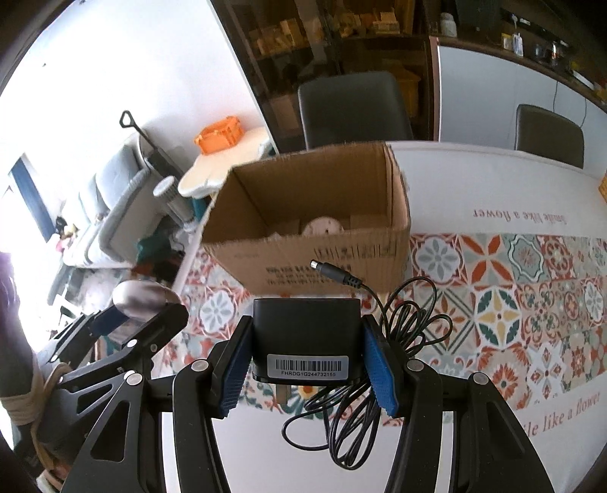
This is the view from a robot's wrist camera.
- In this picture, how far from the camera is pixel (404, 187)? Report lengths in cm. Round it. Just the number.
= 21
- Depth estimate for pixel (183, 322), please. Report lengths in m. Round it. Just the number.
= 0.13
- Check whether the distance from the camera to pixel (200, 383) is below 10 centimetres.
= Yes
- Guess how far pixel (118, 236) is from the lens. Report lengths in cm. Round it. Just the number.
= 127
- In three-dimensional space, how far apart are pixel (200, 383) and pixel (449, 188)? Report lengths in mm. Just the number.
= 485
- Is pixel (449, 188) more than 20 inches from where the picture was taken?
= No
